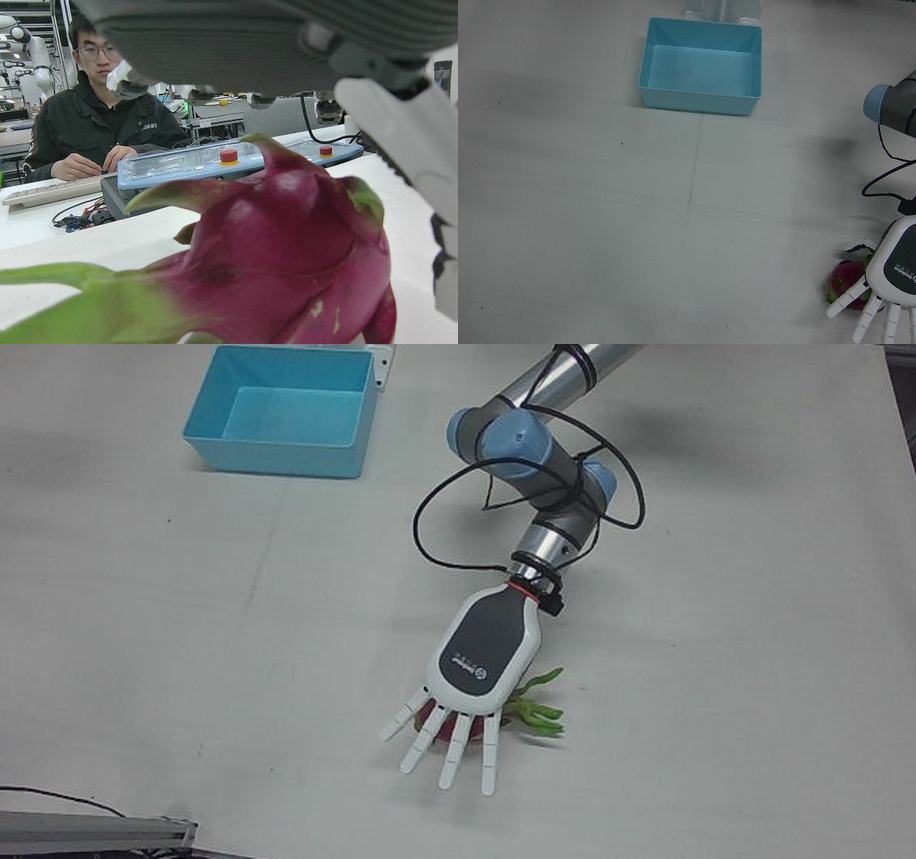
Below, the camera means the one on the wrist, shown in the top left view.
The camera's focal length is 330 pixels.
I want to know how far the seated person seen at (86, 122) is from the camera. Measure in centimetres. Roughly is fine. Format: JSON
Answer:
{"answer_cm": 117}
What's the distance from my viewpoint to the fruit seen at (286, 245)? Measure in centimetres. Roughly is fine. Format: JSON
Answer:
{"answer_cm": 14}
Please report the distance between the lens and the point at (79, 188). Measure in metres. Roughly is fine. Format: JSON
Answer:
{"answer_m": 0.77}
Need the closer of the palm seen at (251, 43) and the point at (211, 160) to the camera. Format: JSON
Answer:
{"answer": "palm seen at (251, 43)"}
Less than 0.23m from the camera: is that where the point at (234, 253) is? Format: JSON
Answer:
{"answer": true}
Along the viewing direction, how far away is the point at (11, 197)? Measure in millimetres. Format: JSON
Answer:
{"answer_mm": 731}
